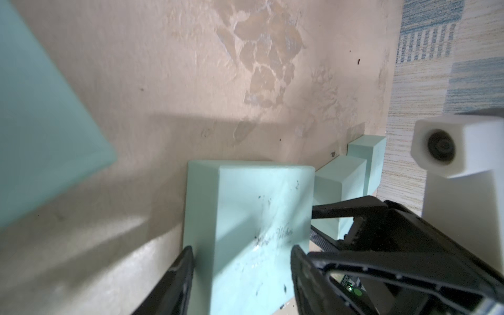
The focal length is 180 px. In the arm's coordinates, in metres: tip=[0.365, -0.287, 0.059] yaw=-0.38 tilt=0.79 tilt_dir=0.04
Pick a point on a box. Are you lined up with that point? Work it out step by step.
Box: pixel (254, 212)
Spot straight below the gripper: (244, 252)
Error right in the image ≈ 0.007 m
Error up in the image ≈ 0.019 m
Image right, in the arm's axes = (cos(yaw), sin(yaw)) = (cos(-0.38), sin(-0.38)) = (0.929, -0.371)
Image up, in the arm's axes = (-sin(yaw), cos(yaw)) = (0.371, 0.929)
Move = error right · image right + error up · image up = 0.007 · (0.929, -0.371) + 0.019 · (0.371, 0.929) = (0.014, 0.015) m
Goal = tip + move = (0.365, -0.287) + (0.014, 0.015) = (0.379, -0.272) m
Length of the move = √(0.014² + 0.015²) = 0.021 m
Lined up (within 0.02 m)? 0.021 ≥ 0.02, so no
